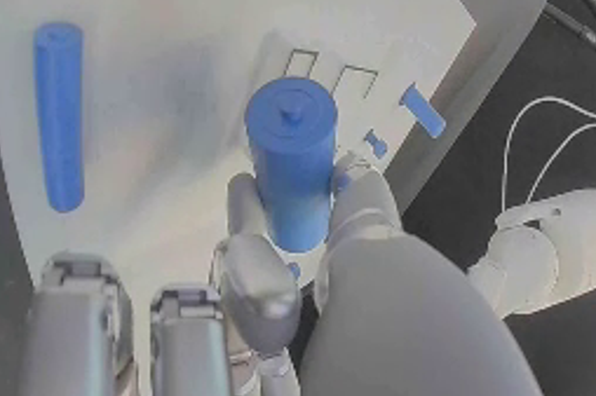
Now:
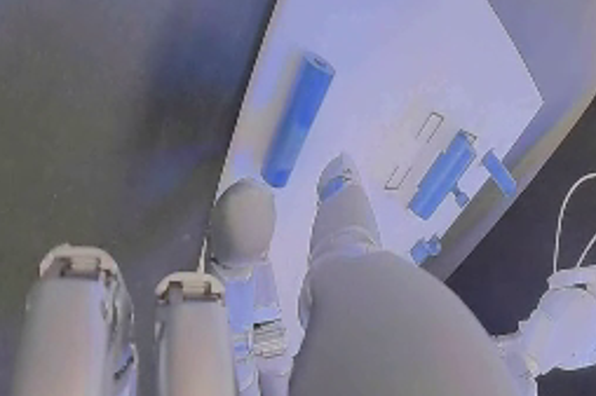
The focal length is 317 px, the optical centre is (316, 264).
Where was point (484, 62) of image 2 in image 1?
out of view
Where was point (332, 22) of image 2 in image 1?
out of view
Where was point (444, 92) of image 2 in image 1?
[322, 26]
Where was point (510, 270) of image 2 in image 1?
[457, 208]
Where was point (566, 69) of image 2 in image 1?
out of view
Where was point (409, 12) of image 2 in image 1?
out of view
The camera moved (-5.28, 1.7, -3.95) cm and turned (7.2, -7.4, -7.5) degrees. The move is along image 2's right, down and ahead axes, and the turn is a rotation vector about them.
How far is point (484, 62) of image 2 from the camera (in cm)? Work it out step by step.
Same point in image 1: out of view, so can't triangulate
Estimated depth ≈ 19.3 cm
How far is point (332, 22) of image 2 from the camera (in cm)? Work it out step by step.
Same point in image 1: out of view, so can't triangulate
Estimated depth ≈ 11.4 cm
